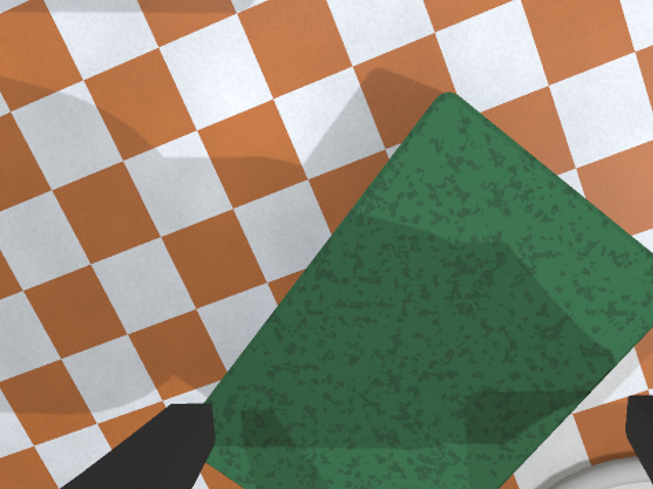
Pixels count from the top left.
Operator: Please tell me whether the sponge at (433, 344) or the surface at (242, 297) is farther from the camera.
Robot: surface at (242, 297)
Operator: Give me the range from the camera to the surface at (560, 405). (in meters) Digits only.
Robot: 0.112
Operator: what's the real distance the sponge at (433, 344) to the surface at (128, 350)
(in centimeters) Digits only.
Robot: 9.0
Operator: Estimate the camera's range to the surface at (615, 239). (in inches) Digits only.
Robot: 4.0
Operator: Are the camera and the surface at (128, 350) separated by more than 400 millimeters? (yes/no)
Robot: No
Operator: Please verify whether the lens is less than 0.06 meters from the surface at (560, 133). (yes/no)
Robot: No
